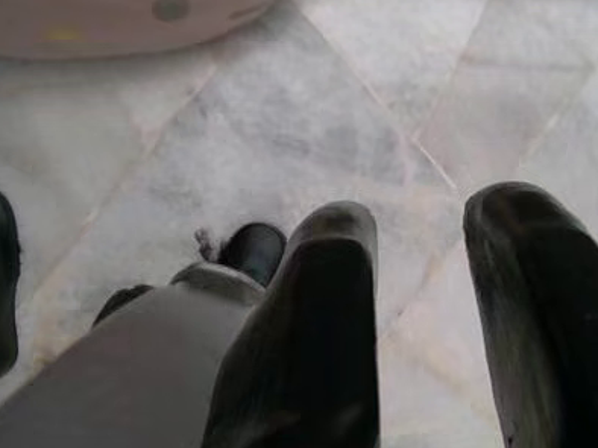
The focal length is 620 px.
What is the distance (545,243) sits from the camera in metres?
0.07

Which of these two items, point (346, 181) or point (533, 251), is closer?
point (533, 251)

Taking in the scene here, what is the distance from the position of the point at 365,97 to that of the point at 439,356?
297 mm

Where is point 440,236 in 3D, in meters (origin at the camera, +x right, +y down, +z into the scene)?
(0.157, 0.013, 0.671)

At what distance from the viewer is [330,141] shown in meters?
0.66

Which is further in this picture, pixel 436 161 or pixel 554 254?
pixel 436 161

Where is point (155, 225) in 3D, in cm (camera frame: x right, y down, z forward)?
(-15.3, 0.1, 66.3)

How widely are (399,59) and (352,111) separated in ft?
0.25

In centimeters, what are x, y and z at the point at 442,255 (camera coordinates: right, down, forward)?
(15.9, 3.4, 67.2)

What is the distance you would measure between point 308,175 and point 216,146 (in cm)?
10.4

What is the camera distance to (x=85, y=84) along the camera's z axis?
65.1 centimetres

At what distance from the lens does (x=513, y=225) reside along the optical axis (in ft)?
0.26

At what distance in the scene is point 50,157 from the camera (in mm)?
656

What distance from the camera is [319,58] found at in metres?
0.66

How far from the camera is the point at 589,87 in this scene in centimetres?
66.8

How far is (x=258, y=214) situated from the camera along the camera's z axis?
66.5 cm

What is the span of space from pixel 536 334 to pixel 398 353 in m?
0.63

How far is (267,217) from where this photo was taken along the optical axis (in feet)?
2.18

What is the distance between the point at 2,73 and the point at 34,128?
2.57 inches

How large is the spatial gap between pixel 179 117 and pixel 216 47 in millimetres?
84
